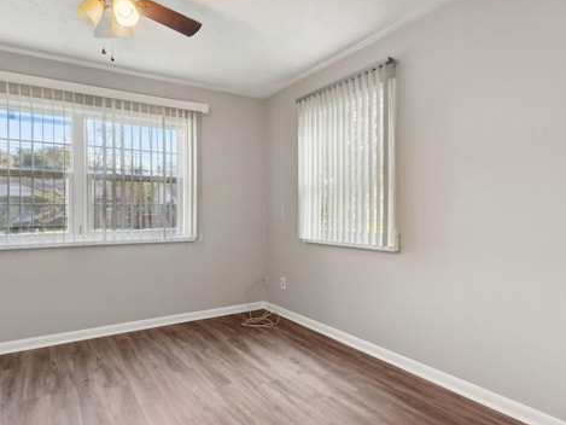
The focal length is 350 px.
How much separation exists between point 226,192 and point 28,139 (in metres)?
1.90

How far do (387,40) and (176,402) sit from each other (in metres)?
2.95

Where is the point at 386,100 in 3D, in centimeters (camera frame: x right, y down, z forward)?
(78, -85, 268)

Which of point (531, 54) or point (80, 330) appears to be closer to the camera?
point (531, 54)

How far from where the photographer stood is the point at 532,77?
6.41 feet

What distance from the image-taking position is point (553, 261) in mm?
1888

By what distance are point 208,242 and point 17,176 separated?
1824 mm

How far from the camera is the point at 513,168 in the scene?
203cm

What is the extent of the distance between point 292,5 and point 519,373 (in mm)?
2617

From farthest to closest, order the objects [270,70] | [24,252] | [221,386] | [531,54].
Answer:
[270,70] → [24,252] → [221,386] → [531,54]

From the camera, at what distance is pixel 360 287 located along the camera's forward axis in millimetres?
3001

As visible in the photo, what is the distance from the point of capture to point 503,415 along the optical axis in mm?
2039

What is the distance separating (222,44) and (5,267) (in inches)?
101

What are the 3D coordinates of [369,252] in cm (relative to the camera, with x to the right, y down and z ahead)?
(71, 33, 290)

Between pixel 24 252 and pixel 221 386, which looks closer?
pixel 221 386

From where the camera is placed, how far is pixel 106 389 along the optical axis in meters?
2.27

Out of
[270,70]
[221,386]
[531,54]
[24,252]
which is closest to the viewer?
[531,54]

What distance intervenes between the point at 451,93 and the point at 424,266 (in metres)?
1.17

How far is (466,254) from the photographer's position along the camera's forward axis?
226 cm

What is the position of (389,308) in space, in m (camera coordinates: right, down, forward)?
(0.82, 0.74, 2.75)

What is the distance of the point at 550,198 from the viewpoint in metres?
1.89

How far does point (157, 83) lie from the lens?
3529 mm

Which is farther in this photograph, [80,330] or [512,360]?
[80,330]
